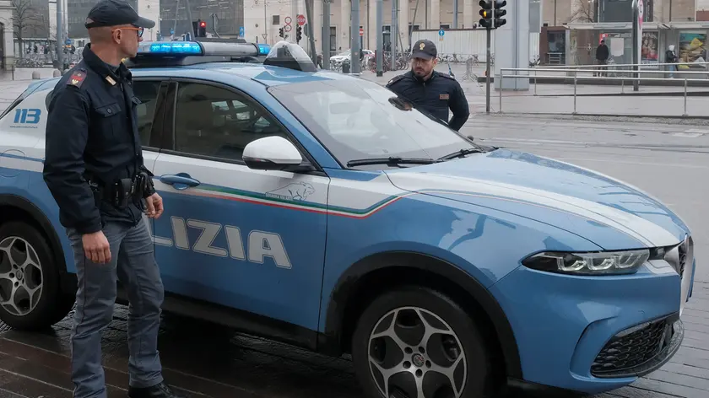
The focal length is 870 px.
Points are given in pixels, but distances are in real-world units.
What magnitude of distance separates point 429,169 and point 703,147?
41.6ft

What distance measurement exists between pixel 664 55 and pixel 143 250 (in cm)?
3713

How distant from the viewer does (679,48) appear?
37.1 m

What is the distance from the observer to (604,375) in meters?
3.32

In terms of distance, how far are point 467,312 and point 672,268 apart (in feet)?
2.75

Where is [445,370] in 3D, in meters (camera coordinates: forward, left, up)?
(3.52, -0.37, -0.70)

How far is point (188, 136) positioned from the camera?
445cm

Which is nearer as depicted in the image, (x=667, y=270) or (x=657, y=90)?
(x=667, y=270)

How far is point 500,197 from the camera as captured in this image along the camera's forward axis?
3.53 metres

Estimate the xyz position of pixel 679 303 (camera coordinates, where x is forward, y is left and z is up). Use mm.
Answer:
(3508, -1314, -425)

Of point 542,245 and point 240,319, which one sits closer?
point 542,245

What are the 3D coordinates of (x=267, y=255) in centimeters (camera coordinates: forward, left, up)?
(396, 40, -26)

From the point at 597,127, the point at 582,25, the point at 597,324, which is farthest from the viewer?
the point at 582,25

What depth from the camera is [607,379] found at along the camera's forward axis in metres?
3.32

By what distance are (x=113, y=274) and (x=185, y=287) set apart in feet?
2.08

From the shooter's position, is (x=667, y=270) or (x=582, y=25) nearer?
(x=667, y=270)

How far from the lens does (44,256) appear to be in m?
4.75

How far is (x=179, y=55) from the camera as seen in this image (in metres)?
4.76

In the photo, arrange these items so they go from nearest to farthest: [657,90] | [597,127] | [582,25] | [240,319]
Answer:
[240,319] < [597,127] < [657,90] < [582,25]

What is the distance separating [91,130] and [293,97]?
105 cm

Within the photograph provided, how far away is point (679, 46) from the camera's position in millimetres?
37156

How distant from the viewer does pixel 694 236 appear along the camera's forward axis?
26.2 ft

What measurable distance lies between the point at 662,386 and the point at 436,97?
3342 millimetres
